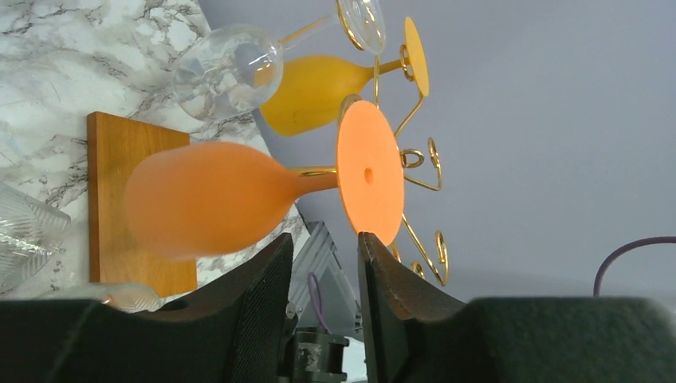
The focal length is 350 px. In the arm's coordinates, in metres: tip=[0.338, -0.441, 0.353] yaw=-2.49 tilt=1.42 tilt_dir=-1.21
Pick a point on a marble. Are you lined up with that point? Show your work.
Marble: at (90, 51)
Where the gripper would land if lowered straight down: left of the image
Gap right in the image ~ 0.009 m
Gap up in the image ~ 0.261 m
Image right, in the arm's axes = (cos(yaw), sin(yaw)) = (cos(-2.49), sin(-2.49)) = (-0.795, -0.606)
Image up, in the arm's axes = (-sin(yaw), cos(yaw)) = (0.606, -0.795)
Move = gap right * image right + gap up * image up = 0.009 * (-0.795, -0.606) + 0.261 * (0.606, -0.795) = (0.151, -0.213) m
New position = tip + move = (0.338, -0.441) + (0.151, -0.213) = (0.489, -0.654) m
Length of the move = sqrt(0.151**2 + (-0.213)**2) = 0.261 m
Lined up (within 0.02 m)? 0.261 >= 0.02, so no
